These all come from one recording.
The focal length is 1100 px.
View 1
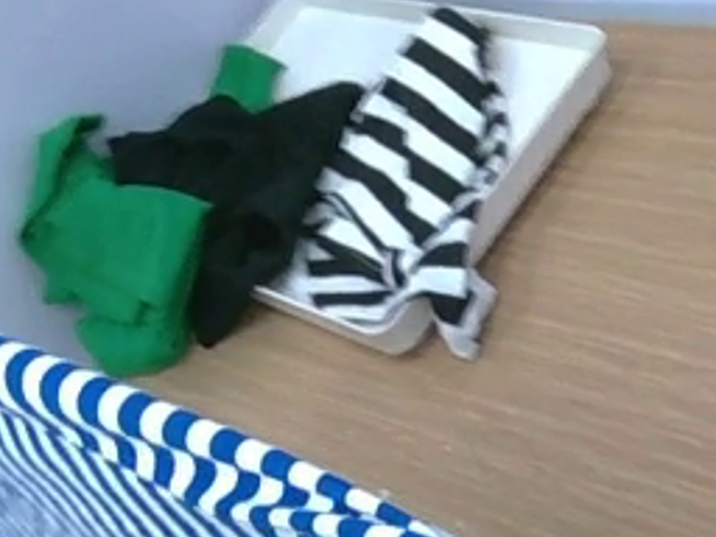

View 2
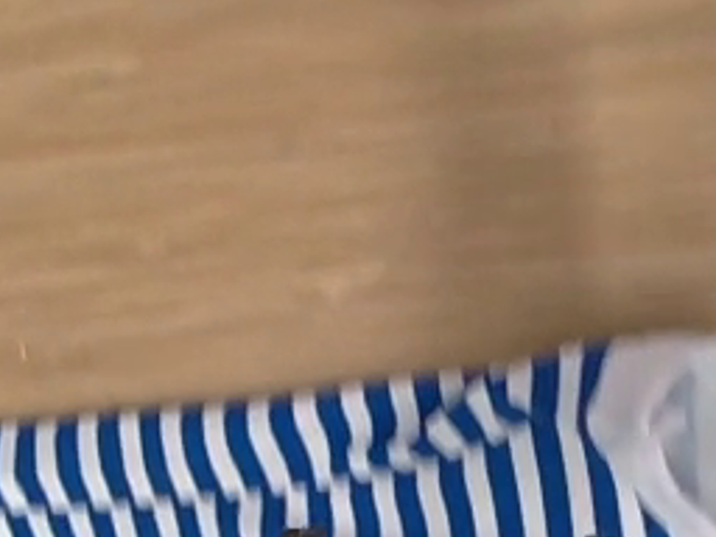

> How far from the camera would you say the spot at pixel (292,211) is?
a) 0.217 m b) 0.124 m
a) 0.217 m
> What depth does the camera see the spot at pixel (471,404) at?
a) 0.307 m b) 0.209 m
b) 0.209 m
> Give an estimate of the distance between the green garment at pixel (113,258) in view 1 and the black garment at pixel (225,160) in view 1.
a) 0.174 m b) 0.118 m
b) 0.118 m
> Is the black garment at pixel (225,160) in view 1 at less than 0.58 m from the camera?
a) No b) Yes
a) No
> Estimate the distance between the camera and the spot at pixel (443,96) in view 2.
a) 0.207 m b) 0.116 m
a) 0.207 m
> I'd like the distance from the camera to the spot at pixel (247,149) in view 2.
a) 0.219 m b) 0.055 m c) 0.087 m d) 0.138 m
a) 0.219 m
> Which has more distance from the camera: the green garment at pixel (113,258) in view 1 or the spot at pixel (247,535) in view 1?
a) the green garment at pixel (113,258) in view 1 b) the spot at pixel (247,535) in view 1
a) the green garment at pixel (113,258) in view 1
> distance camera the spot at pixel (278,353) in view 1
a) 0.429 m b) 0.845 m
b) 0.845 m
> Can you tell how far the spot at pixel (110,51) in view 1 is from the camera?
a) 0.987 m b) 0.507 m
a) 0.987 m
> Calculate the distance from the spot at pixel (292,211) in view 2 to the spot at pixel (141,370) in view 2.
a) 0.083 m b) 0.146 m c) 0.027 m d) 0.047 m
d) 0.047 m
